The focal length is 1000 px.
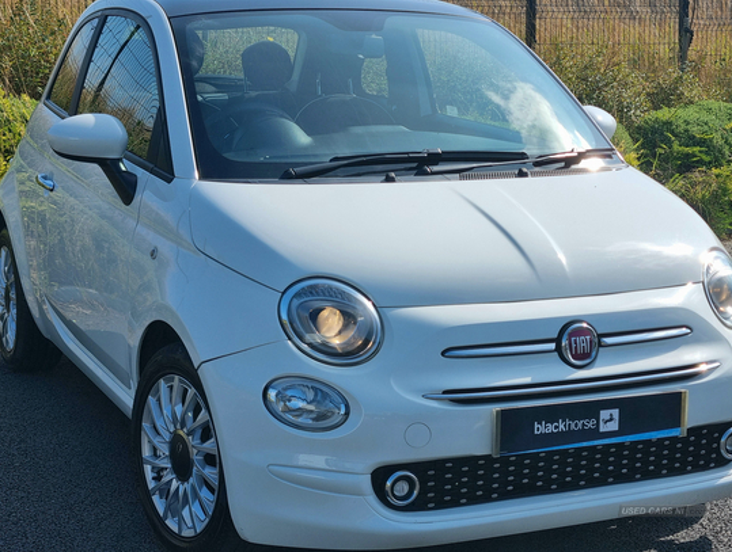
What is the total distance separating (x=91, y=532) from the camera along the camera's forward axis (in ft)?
10.7

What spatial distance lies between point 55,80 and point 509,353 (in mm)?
3050

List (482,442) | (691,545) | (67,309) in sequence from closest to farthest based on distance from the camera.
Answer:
(482,442), (691,545), (67,309)

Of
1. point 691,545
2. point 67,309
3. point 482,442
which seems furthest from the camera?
point 67,309

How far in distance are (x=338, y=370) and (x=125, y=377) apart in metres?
1.19

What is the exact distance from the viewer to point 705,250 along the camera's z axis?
2.99m

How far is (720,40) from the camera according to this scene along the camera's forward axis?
12.8 m

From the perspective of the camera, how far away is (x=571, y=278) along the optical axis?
2727 mm

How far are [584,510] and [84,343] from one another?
2.10 m

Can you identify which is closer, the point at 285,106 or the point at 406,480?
the point at 406,480

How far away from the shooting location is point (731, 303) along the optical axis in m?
2.92

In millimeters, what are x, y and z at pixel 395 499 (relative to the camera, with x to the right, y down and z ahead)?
(77, 579, 2594)

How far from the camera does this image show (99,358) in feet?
12.3

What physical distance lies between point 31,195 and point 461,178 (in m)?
2.03

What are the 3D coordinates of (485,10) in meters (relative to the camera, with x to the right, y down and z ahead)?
(1.48, -3.30, 12.40)

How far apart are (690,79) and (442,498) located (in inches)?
395

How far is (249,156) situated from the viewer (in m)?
3.27

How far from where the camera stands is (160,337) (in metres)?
3.17

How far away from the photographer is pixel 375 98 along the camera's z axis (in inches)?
148

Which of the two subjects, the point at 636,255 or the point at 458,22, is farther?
the point at 458,22

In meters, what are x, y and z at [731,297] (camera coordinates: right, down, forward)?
(1.07, 0.06, 2.93)

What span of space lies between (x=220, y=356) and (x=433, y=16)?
6.93 ft

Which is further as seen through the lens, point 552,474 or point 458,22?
point 458,22
